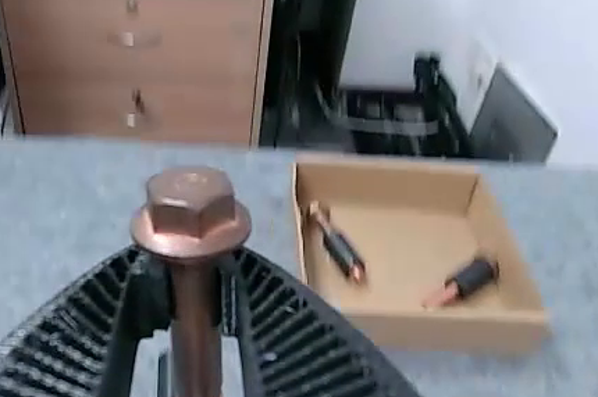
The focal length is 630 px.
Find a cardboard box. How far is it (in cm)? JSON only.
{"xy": [416, 220], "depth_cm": 51.3}
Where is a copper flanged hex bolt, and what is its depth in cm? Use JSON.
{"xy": [191, 221], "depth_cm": 11.7}
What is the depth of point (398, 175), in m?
0.51
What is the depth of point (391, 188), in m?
0.51
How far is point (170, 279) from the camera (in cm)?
12.1
